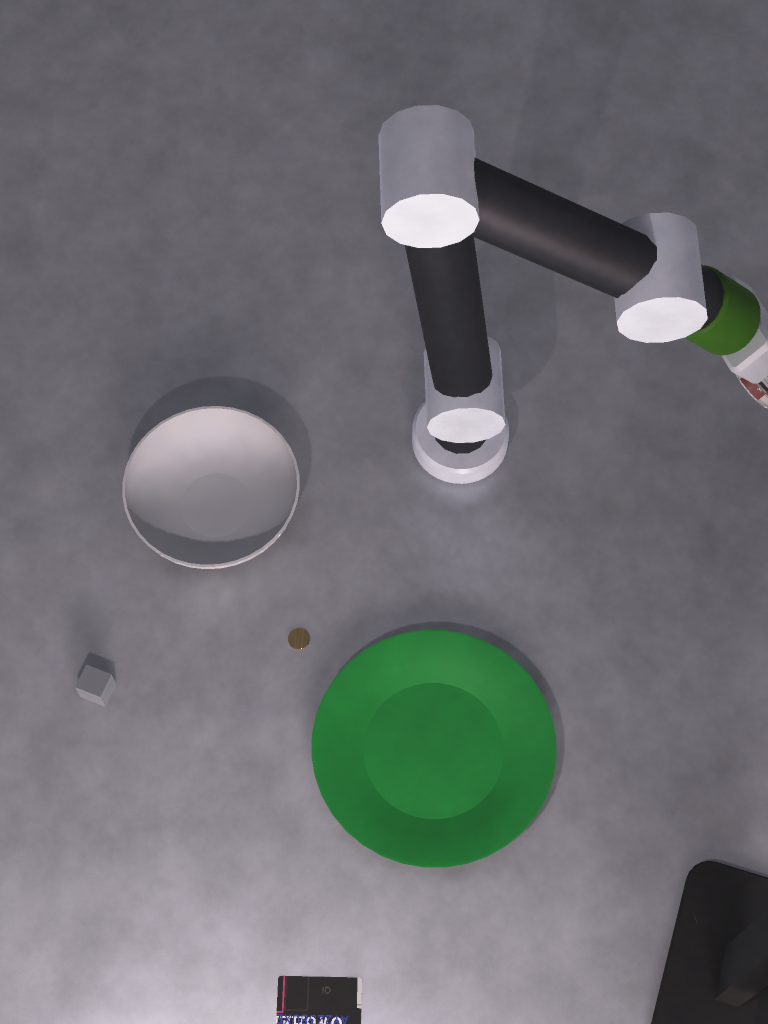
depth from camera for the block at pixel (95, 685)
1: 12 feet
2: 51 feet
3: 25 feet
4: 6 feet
4
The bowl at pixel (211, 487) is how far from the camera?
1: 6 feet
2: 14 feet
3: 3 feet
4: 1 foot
1
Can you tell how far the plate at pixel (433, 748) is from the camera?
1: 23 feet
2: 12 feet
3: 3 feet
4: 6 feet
4
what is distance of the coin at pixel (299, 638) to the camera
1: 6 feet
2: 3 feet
1
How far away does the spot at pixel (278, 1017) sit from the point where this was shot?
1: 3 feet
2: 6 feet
2
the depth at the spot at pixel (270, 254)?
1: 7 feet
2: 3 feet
1
